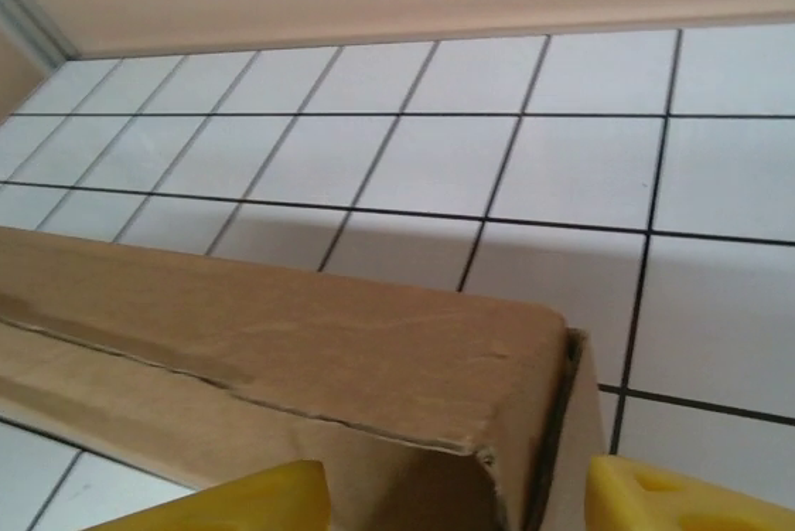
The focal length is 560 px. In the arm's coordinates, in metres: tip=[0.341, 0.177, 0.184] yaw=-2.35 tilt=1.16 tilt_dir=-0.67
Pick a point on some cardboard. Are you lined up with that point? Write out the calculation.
Cardboard: pixel (207, 371)
Where the gripper would land if it went straight down: (456, 488)
Gap right in the image ~ -0.048 m
Gap up in the image ~ 0.024 m
Image right, in the arm's axes = (cos(yaw), sin(yaw)) = (cos(-2.35), sin(-2.35)) = (-0.703, -0.711)
Image up, in the arm's axes = (-sin(yaw), cos(yaw)) = (0.711, -0.703)
Move = gap right * image right + gap up * image up = -0.048 * (-0.703, -0.711) + 0.024 * (0.711, -0.703) = (0.051, 0.017) m
Goal = tip + move = (0.341, 0.177) + (0.051, 0.017) = (0.392, 0.194) m
Length of the move = sqrt(0.051**2 + 0.017**2) = 0.054 m
Lined up (within 0.02 m)? 0.054 >= 0.02, so no
